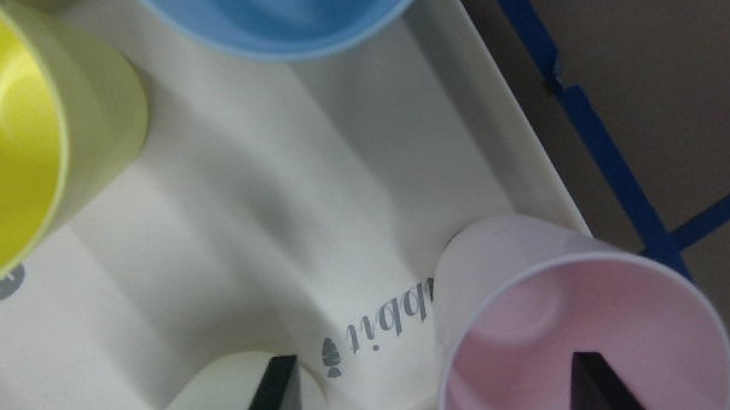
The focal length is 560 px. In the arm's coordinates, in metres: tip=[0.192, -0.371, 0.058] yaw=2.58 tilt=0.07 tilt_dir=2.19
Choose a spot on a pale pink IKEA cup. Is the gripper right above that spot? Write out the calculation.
Pale pink IKEA cup: pixel (529, 293)
Where the gripper would land: (433, 376)
Offset right in the image ≈ 0.047 m
Offset up in the image ≈ 0.000 m
Image right, in the arm's axes = (cos(yaw), sin(yaw)) = (cos(2.58), sin(2.58)) = (-0.846, 0.533)
Image up, in the arm's axes = (-sin(yaw), cos(yaw)) = (-0.533, -0.846)
Move = offset right * image right + offset up * image up = 0.047 * (-0.846, 0.533) + 0.000 * (-0.533, -0.846) = (-0.040, 0.025) m
New position = tip + move = (0.192, -0.371) + (-0.040, 0.025) = (0.152, -0.346) m
Distance to move = sqrt((-0.040)^2 + 0.025^2) = 0.047 m
Lined up (within 0.02 m)? 0.047 >= 0.02, so no
